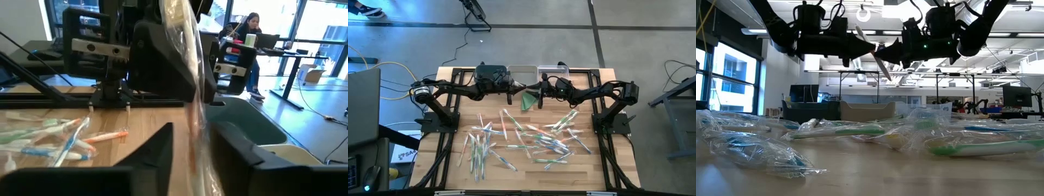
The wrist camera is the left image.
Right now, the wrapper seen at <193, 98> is 1.9 centimetres from the gripper tips.
